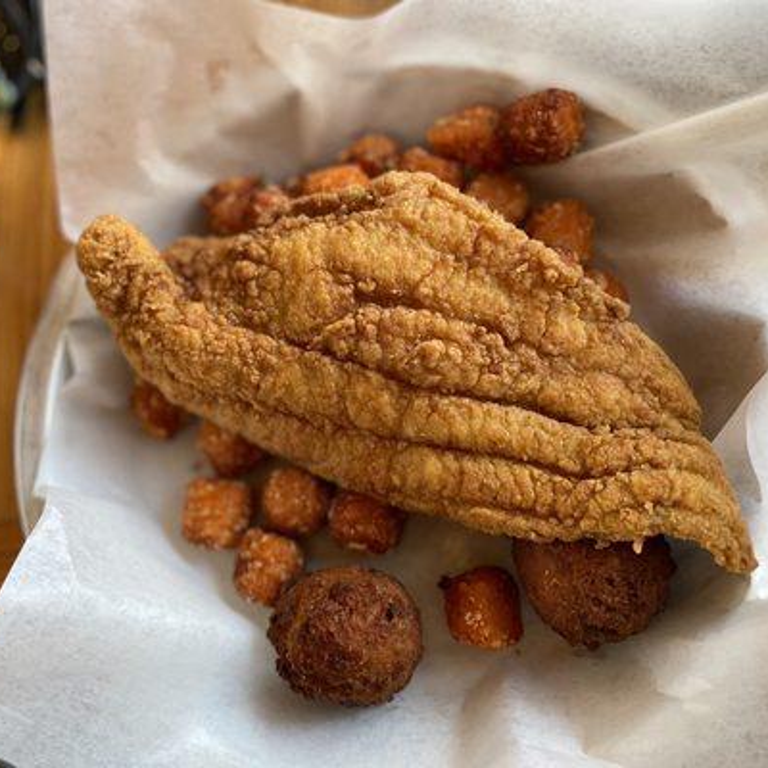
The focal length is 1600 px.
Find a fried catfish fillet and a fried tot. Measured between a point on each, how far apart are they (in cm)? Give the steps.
Fried catfish fillet: pixel (423, 363), depth ≈ 46.4 cm
Fried tot: pixel (542, 127), depth ≈ 50.0 cm
Gap in the image plane ≈ 8.4 cm
Depth gap = 50.0 − 46.4 = 3.6 cm
Distance = √(gap in the image plane² + depth gap²) = √(8.4² + 3.6²) = 9.1 cm
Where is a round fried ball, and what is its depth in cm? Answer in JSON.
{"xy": [594, 586], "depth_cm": 46.6}
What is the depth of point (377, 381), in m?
0.471
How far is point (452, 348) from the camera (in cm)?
46.4
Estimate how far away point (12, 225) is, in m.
0.579
